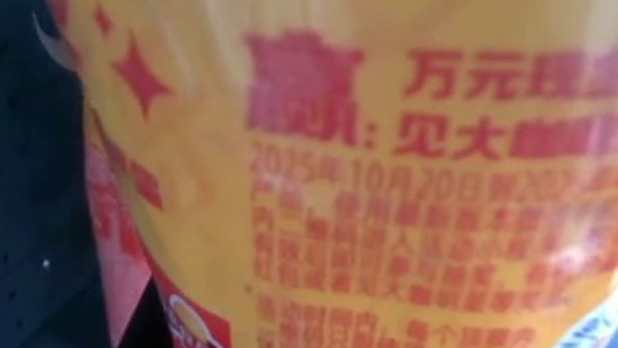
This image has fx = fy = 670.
Estimate, in the real 3D scene, the distance from the point at <84, 346> to the point at <62, 258>.
A. 4.8 centimeters
B. 7.2 centimeters
A
What's the z-distance of the point at <84, 346> from the camera?
A. 23.0 centimeters
B. 15.2 centimeters
C. 53.0 centimeters
D. 34.9 centimeters
D
Which is nearest the camera out of the point at <60, 113> and the point at <80, 314>?
A. the point at <60, 113>
B. the point at <80, 314>
A
Find the distance between the point at <64, 234> and the camera.
A. 34.3 centimeters
B. 9.7 centimeters
C. 18.3 centimeters
A
